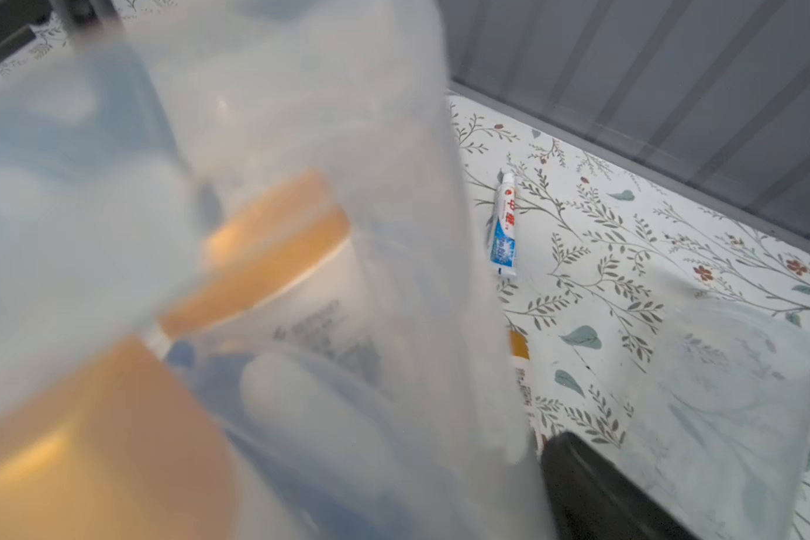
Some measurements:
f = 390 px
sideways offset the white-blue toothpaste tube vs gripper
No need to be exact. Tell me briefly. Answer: About 13cm right.
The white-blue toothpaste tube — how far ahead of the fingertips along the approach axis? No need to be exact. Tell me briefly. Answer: The white-blue toothpaste tube is 26cm ahead.
